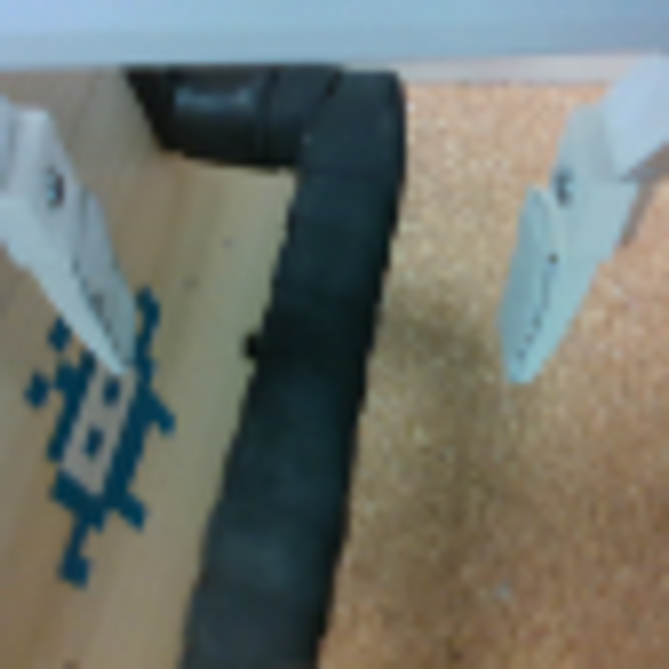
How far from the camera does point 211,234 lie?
0.298 m

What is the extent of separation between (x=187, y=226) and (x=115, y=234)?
4.5cm

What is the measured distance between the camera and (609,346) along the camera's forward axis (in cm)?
34.8

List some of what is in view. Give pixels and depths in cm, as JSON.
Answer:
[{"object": "black bar handle", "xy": [298, 378], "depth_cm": 19.0}, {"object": "cork-coloured panel", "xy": [457, 481], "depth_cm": 33.1}, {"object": "blue printed marker", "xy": [91, 402], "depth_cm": 23.1}]

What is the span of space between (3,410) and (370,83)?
12.7 cm

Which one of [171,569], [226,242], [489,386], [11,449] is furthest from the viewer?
[489,386]

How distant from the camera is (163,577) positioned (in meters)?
0.278

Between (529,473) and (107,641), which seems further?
(529,473)

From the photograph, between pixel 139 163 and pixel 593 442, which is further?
pixel 593 442

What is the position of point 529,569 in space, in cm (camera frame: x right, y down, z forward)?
(6.9, 8.6, 31.1)

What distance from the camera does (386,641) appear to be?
1.007 ft

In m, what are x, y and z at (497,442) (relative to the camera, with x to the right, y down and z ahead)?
(0.062, 0.043, 0.337)

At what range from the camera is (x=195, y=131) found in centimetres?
24.5

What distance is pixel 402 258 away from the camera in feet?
1.274

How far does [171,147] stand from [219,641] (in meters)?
0.152

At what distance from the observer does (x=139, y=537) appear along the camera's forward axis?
26.3 centimetres

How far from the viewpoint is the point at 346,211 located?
0.695ft

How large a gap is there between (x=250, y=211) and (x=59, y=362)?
128 mm
